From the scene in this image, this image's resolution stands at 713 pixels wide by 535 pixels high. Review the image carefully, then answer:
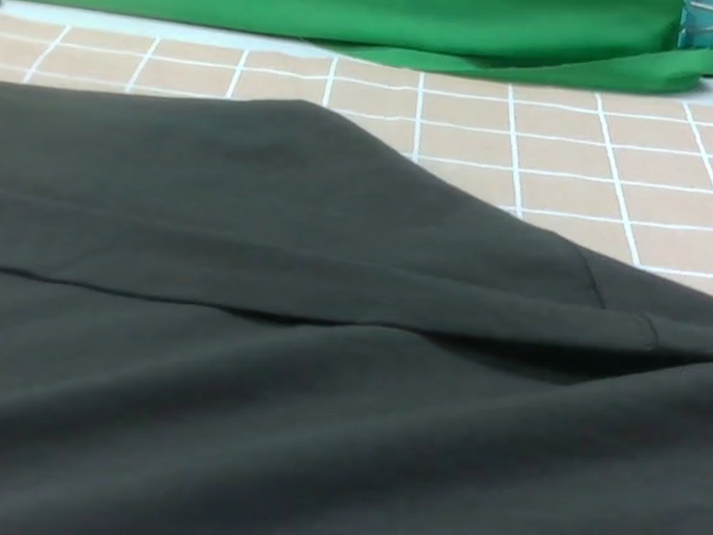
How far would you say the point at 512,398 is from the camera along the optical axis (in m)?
0.377

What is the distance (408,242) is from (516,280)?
0.048 m

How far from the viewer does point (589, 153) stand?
0.561 meters

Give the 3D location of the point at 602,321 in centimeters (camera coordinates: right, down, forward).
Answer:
(8.9, 1.9, 40.9)

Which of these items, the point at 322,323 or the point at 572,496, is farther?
the point at 322,323

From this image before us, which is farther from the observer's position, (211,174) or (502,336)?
(211,174)

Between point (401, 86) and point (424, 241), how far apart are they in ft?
0.539

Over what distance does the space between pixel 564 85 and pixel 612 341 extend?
257 mm

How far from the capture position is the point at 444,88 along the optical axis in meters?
0.610

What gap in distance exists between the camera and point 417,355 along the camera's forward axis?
398mm

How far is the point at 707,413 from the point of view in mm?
380

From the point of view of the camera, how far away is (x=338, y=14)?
2.044ft

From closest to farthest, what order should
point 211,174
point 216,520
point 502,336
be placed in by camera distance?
1. point 216,520
2. point 502,336
3. point 211,174

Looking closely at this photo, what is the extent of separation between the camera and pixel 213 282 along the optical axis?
0.424 m

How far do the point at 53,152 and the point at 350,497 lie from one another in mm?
237

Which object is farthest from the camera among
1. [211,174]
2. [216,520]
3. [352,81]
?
[352,81]

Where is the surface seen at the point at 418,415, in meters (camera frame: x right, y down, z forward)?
(0.020, 0.048, 0.368)

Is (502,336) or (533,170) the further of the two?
(533,170)

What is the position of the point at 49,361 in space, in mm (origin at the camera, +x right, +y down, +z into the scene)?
(-100, 31, 381)

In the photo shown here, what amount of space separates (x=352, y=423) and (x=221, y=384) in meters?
0.045

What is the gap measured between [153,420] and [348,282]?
0.327 ft

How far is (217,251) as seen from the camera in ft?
1.441

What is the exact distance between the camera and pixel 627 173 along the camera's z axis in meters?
0.546
